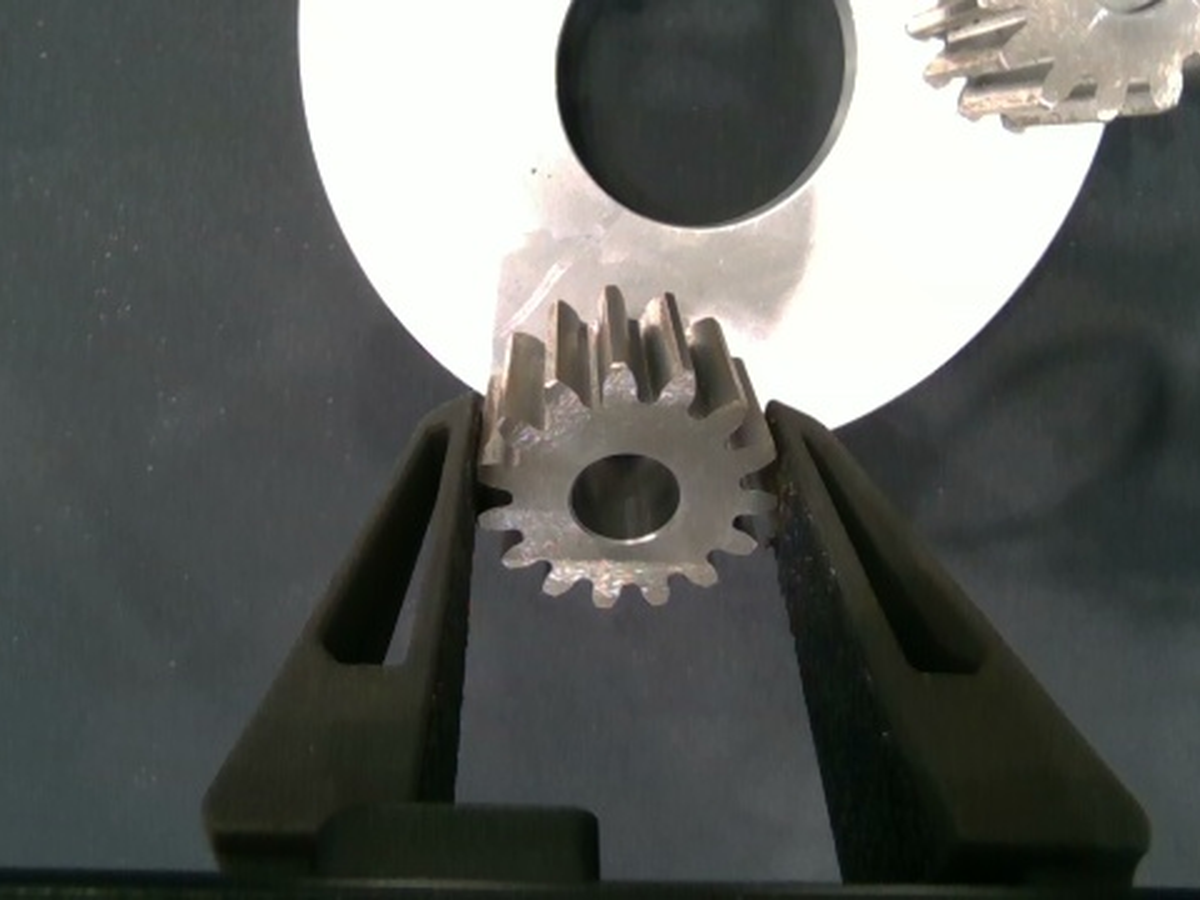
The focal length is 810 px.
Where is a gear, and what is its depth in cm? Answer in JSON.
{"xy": [628, 448], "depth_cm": 10.7}
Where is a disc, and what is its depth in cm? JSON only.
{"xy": [848, 283], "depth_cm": 15.3}
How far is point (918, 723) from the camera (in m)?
0.072
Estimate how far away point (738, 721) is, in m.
0.196
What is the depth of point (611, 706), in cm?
19.5
